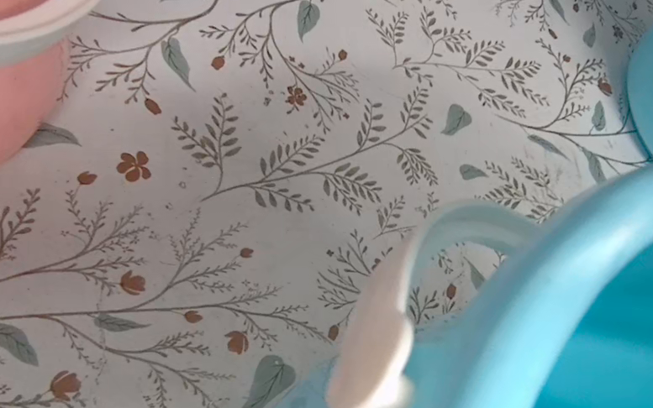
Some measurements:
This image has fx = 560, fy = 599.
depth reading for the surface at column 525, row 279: 8.0 cm
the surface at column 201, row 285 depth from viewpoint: 29.2 cm
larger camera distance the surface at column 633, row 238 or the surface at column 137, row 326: the surface at column 137, row 326
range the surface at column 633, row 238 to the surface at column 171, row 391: 22.8 cm
